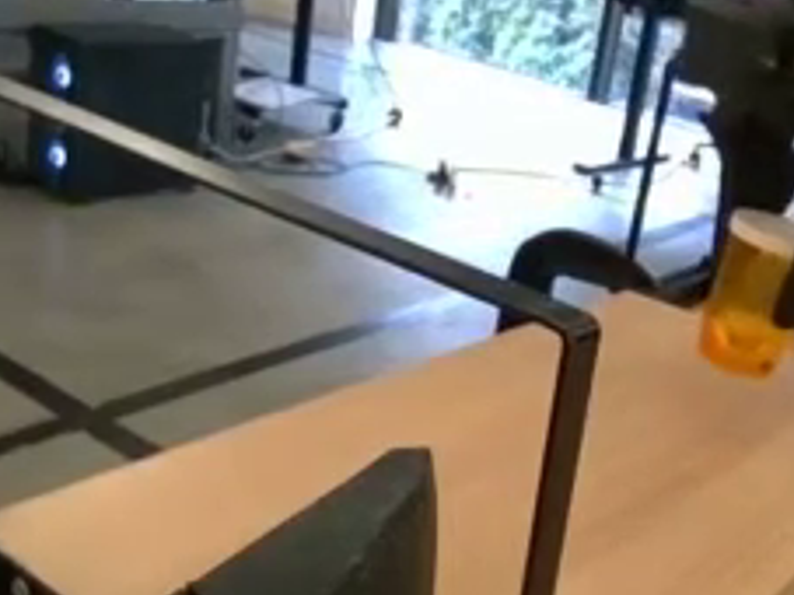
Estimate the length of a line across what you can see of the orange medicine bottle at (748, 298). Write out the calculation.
Actual span: about 7.6 cm
Opposite edges: (738, 376), (760, 213)
Apparent span = sqrt((760 - 738)^2 + (376 - 213)^2) = 164 px
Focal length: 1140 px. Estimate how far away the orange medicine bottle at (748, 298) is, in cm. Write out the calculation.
Depth = focal length * actual span / apparent span = 1140 * 7.6 / 164 = 52.8 cm
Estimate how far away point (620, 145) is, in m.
4.339
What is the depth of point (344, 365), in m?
2.709
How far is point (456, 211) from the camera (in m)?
3.593
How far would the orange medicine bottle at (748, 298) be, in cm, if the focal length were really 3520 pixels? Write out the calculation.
Depth = focal length * actual span / apparent span = 3520 * 7.6 / 164 = 163.1 cm
